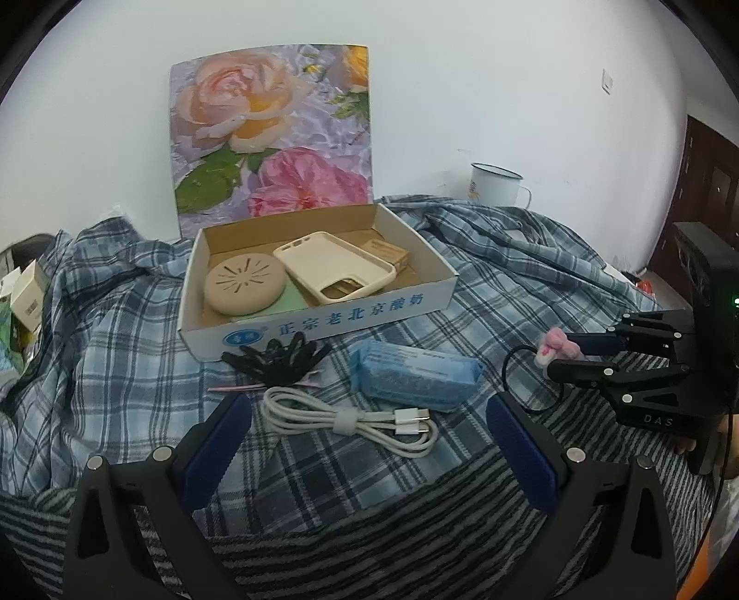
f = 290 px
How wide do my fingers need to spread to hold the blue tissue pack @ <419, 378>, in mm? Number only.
36

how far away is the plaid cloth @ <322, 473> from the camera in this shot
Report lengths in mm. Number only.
146

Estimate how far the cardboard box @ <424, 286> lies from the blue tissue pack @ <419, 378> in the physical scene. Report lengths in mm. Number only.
98

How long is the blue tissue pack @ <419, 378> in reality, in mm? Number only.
80

